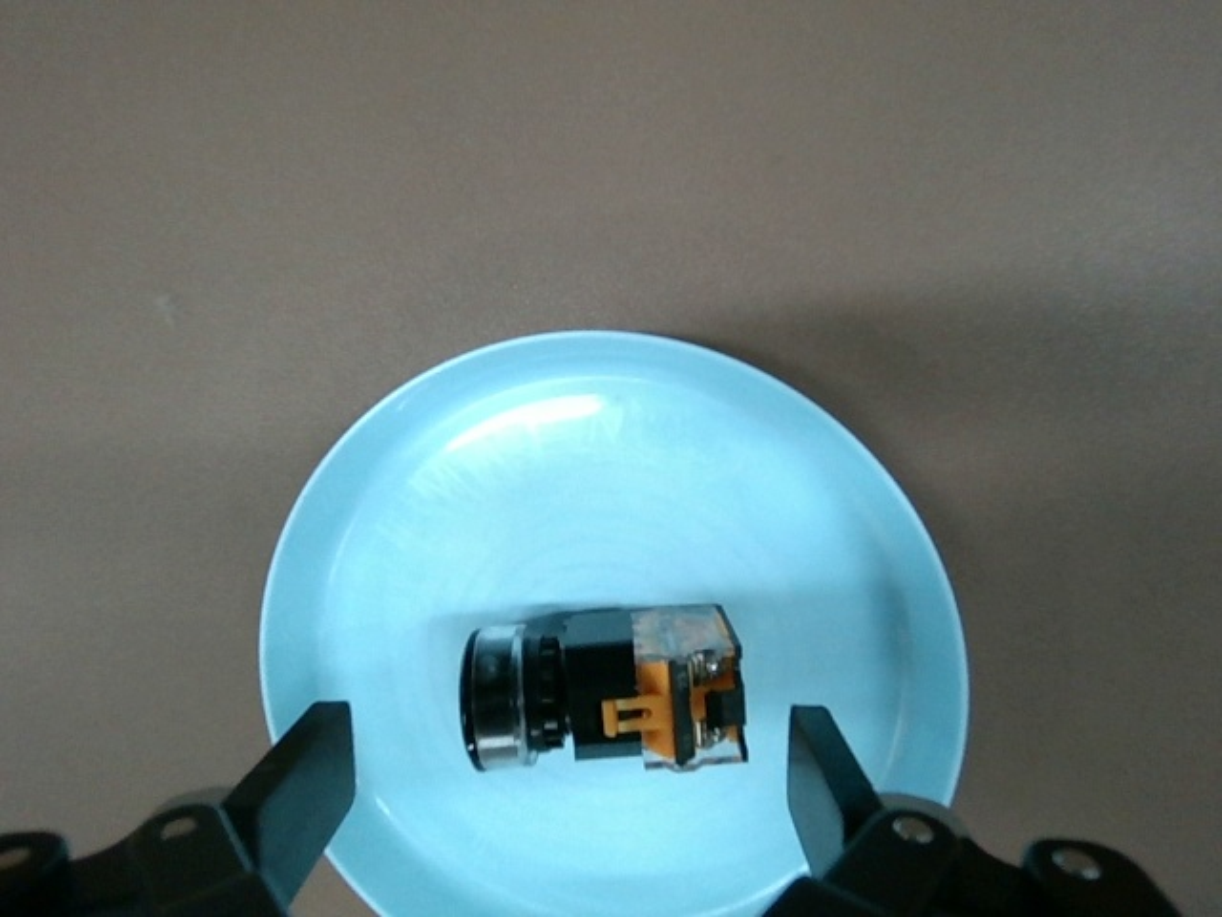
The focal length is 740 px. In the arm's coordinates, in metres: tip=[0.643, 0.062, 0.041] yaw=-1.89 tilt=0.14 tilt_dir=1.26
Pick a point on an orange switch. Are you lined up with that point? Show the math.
Orange switch: at (608, 688)
Where the gripper would land: (575, 734)
Error right in the picture ~ 0.008 m
Error up in the picture ~ 0.011 m
Picture right, in the arm's axes = (cos(yaw), sin(yaw)) = (cos(-1.89), sin(-1.89)) = (-0.314, -0.949)
Picture up, in the arm's axes = (-sin(yaw), cos(yaw)) = (0.949, -0.314)
Move = error right * picture right + error up * picture up = 0.008 * (-0.314, -0.949) + 0.011 * (0.949, -0.314) = (0.008, -0.011) m
New position = tip + move = (0.643, 0.062) + (0.008, -0.011) = (0.651, 0.051) m
Length of the move = sqrt(0.008**2 + (-0.011)**2) = 0.014 m
Lined up (within 0.02 m)? 0.014 < 0.02, so yes
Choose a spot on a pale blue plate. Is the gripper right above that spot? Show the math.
Pale blue plate: at (478, 459)
Where the gripper would land: (575, 734)
Error right in the picture ~ -0.031 m
Error up in the picture ~ 0.061 m
Picture right, in the arm's axes = (cos(yaw), sin(yaw)) = (cos(-1.89), sin(-1.89)) = (-0.314, -0.949)
Picture up, in the arm's axes = (-sin(yaw), cos(yaw)) = (0.949, -0.314)
Move = error right * picture right + error up * picture up = -0.031 * (-0.314, -0.949) + 0.061 * (0.949, -0.314) = (0.068, 0.010) m
New position = tip + move = (0.643, 0.062) + (0.068, 0.010) = (0.711, 0.072) m
Length of the move = sqrt(0.068**2 + 0.010**2) = 0.069 m
Lined up (within 0.02 m)? 0.069 >= 0.02, so no
